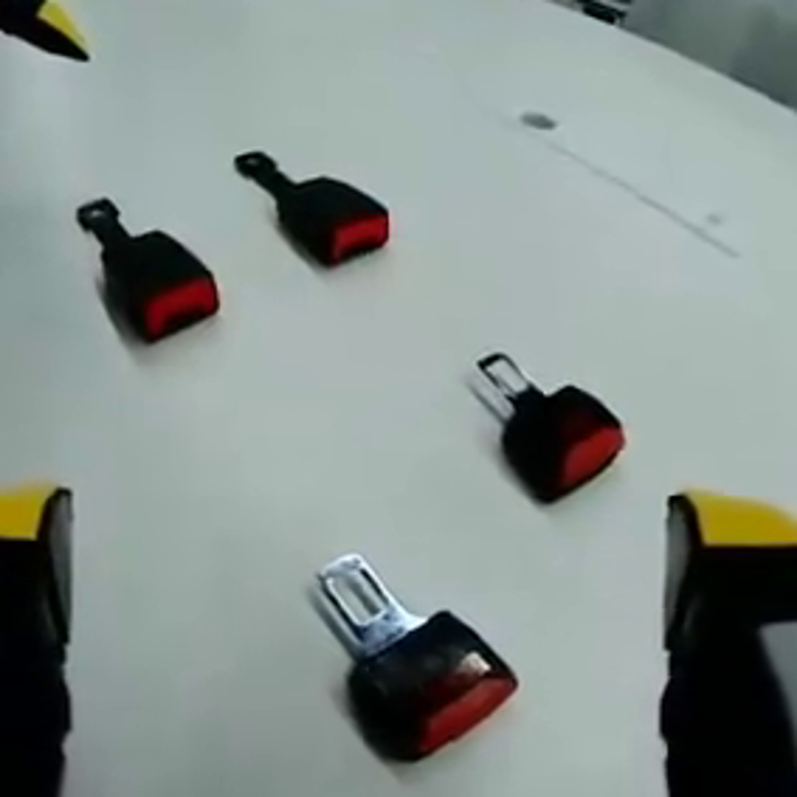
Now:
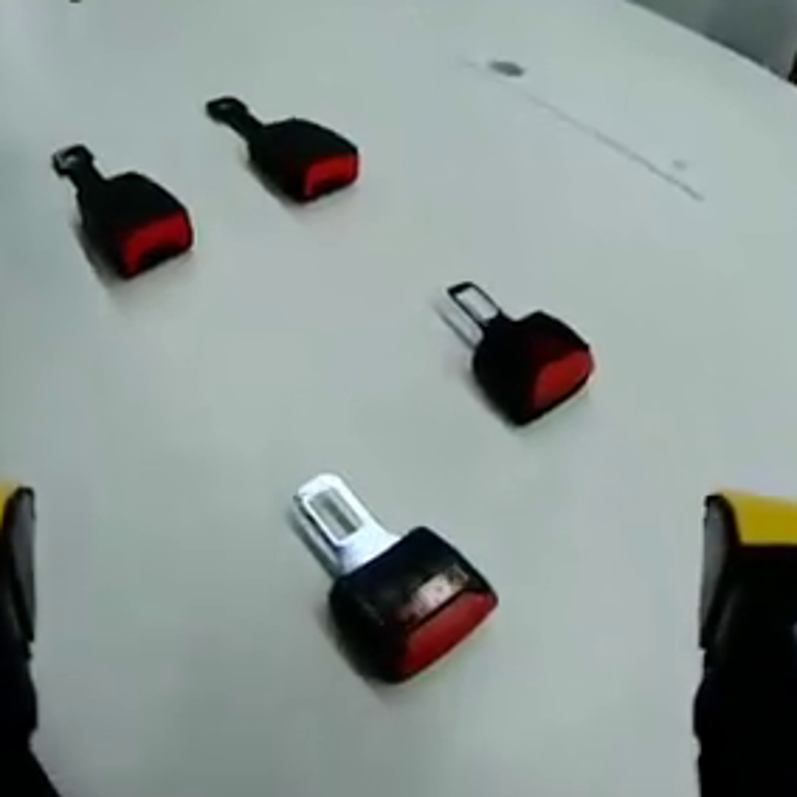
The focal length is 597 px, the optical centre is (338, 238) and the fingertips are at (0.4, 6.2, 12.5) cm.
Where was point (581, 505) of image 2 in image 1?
[607, 584]
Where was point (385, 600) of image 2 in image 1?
[405, 683]
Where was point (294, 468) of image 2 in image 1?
[319, 546]
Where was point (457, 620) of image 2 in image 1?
[476, 704]
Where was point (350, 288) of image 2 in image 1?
[379, 357]
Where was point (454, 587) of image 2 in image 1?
[475, 671]
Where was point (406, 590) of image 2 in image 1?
[427, 673]
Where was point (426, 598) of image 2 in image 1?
[446, 681]
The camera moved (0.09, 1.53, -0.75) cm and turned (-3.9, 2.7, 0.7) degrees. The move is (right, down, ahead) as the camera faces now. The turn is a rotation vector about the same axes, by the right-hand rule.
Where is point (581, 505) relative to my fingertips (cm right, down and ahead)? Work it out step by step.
In image 1: (607, 584)
Lens distortion: too large to triangulate
Depth by eye ≈ 23.8 cm
Right of the camera ≈ 11.1 cm
Down from the camera ≈ 12.2 cm
Offset = (right, down, depth) - fingertips = (11.1, 12.2, 23.8) - (0.4, 6.2, 12.5) = (10.7, 6.0, 11.3) cm
Would closing now pinch that exact spot? no
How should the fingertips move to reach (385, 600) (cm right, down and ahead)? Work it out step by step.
In image 1: (405, 683)
Lens distortion: too large to triangulate
Depth by eye ≈ 17.6 cm
Right of the camera ≈ 1.6 cm
Down from the camera ≈ 12.3 cm
Offset = (right, down, depth) - fingertips = (1.6, 12.3, 17.6) - (0.4, 6.2, 12.5) = (1.2, 6.1, 5.1) cm
Would closing now pinch that exact spot? no
